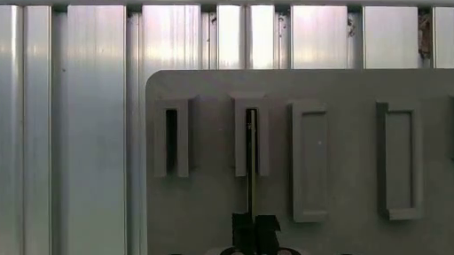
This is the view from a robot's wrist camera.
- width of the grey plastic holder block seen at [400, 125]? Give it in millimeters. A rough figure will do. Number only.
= 21
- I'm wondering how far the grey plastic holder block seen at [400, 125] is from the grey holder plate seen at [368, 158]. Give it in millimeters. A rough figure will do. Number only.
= 23
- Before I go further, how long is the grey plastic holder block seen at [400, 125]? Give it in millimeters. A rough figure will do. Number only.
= 58
